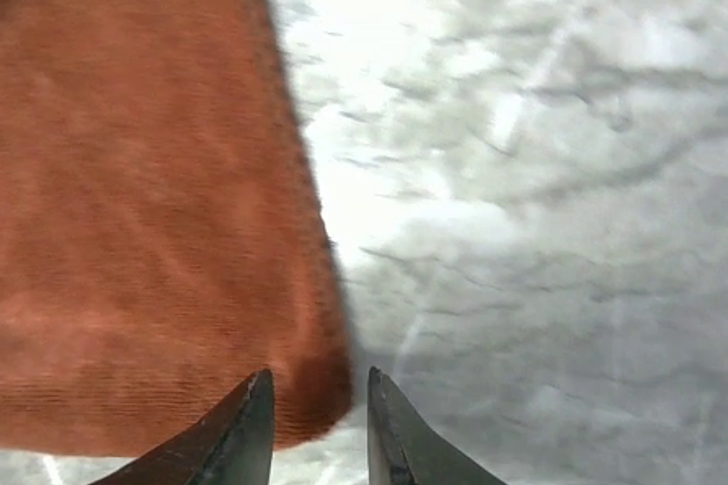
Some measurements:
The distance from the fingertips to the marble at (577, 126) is 0.079 m.
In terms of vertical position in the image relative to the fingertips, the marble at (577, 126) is further up.
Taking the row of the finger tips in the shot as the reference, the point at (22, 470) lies below it.
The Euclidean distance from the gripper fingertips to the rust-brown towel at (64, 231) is 0.079 m.
